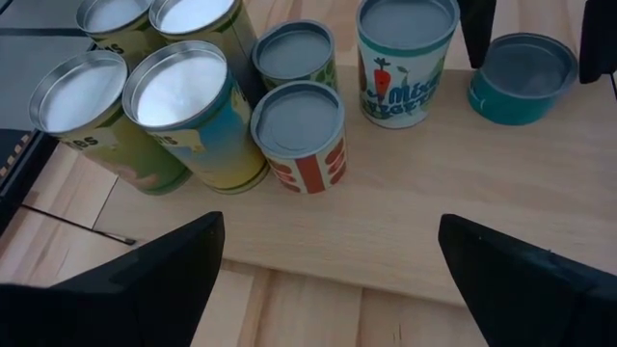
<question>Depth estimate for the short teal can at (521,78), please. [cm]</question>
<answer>Its depth is about 23.1 cm.</answer>
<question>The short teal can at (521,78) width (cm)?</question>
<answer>About 5.8 cm, judging by the image.</answer>
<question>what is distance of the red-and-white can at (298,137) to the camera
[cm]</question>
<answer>I'd estimate 20.9 cm.</answer>
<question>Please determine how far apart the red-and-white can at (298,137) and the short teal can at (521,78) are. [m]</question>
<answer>Roughly 0.173 m.</answer>
